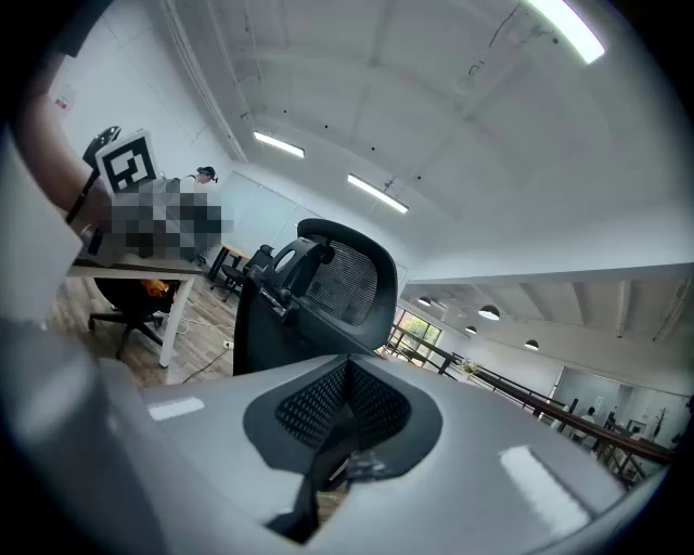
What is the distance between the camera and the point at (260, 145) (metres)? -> 3.249 metres from the camera.
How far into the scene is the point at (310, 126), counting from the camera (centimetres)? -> The camera is 260.9 centimetres from the point at (310, 126).
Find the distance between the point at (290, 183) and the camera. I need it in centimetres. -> I'd estimate 363.4 centimetres.
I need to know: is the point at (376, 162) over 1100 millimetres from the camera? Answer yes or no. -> Yes
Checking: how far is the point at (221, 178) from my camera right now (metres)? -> That's 3.354 metres.
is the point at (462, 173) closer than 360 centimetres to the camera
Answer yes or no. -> Yes
